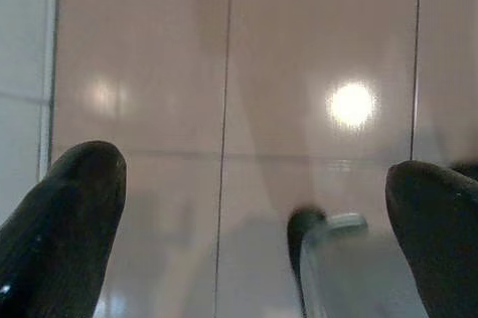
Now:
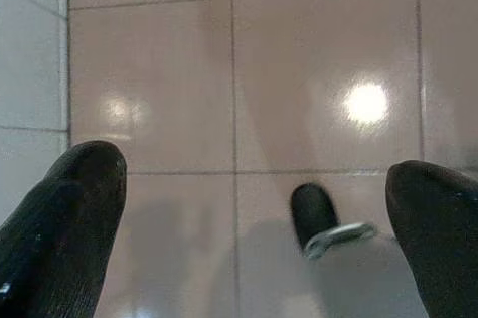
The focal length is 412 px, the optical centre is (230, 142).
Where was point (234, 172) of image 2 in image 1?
[222, 158]
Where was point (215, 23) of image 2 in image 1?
[212, 2]
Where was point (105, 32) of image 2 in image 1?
[95, 2]
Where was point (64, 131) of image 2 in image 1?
[47, 102]
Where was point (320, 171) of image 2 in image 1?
[309, 162]
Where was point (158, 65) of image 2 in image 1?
[149, 41]
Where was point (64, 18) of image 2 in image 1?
out of view
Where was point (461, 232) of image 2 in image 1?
on the gripper
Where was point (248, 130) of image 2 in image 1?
[238, 114]
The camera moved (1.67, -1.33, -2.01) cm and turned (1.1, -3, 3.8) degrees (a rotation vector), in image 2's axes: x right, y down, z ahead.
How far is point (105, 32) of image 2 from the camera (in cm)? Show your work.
Same point in image 1: (95, 2)
Lens distortion: small
With the camera's turn undone = (95, 2) rotated by (-1.1, 3, -3.8) degrees = (111, 21)
Disparity in y = 21 − 32 = -11 px
Pixels from centre = 21 − 142 = -121 px
Depth = (focal length × move down − pixels from centre × move ahead) ÷ disparity = (412 × (-1.33) − (-121) × (-2.01)) ÷ (-11) = (-547.96 − 243.21) ÷ (-11) = -791.17 ÷ (-11) = 71.9 cm
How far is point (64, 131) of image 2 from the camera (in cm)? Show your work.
Same point in image 1: (47, 102)
Lens distortion: small
With the camera's turn undone = (47, 102) rotated by (-1.1, 3, -3.8) degrees = (71, 122)
Disparity in y = 122 − 131 = -9 px, too small to triangulate
Estimated depth ≈ 71.8 cm
